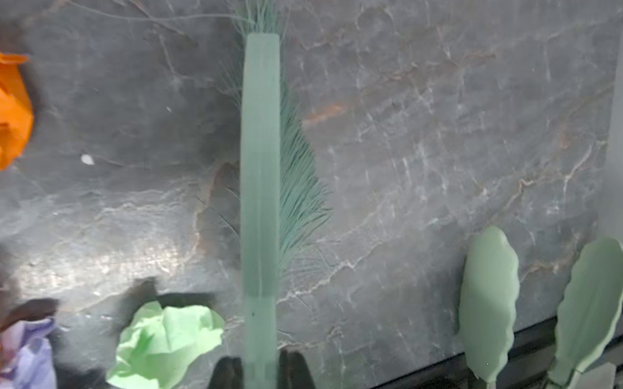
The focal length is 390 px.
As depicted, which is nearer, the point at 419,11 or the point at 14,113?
the point at 14,113

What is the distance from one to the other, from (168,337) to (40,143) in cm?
9.9

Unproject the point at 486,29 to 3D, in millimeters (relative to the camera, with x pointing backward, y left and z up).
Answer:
(-242, -103, 94)

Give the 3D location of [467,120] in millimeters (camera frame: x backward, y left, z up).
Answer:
(-253, -94, 44)

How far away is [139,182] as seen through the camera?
0.166m

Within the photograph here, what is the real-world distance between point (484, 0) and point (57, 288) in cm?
27.0

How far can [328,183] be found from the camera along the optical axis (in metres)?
0.214

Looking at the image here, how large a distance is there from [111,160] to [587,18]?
0.318m

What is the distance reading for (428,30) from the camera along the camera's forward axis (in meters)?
0.222

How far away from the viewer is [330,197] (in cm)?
21.7

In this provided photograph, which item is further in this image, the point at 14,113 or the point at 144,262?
the point at 144,262

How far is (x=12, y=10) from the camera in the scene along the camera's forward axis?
0.128m

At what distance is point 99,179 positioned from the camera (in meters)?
0.157

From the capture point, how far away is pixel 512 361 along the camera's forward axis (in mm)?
327

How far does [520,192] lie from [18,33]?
12.06 inches

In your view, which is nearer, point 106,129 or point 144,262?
point 106,129

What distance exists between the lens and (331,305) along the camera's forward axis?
234mm

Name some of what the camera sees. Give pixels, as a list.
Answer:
- bristly green brush [260,169]
